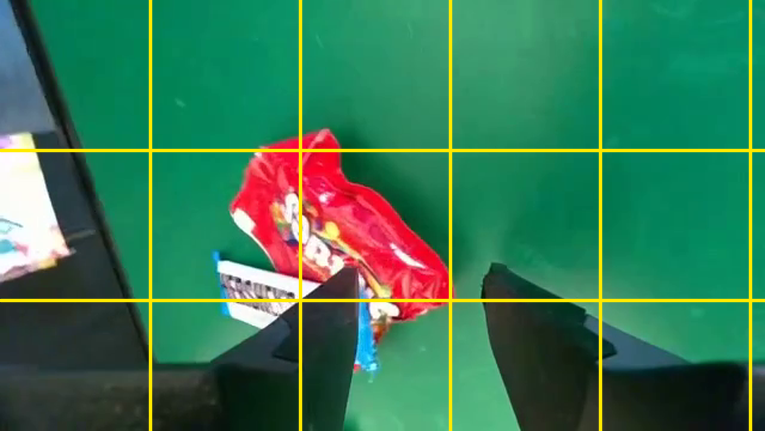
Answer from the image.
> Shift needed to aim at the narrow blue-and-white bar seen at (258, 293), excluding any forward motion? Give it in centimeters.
7 cm to the left, 3 cm down.
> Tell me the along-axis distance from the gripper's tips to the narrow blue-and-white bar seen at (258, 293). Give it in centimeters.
Approximately 5 cm.
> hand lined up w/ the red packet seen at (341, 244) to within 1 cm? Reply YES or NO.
NO.
